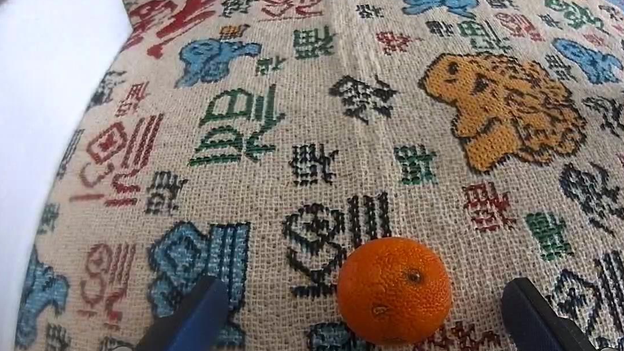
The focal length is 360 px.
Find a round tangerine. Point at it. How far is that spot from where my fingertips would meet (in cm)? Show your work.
Where the fingertips would meet: at (360, 275), depth ≈ 13.1 cm
Round tangerine: at (392, 284), depth ≈ 9.1 cm
Ahead = object depth - fingertip depth = 9.1 - 13.1 = -4.0 cm
Right of the fingertips ≈ 0.9 cm
Down from the fingertips ≈ -0.8 cm
Straight-line distance = sqrt(ahead^2 + right^2 + down^2) = sqrt((-4.0)^2 + 0.9^2 + (-0.8)^2) = 4.2 cm
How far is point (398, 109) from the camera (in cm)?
16.9
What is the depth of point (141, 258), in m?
0.121
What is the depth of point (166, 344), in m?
0.069
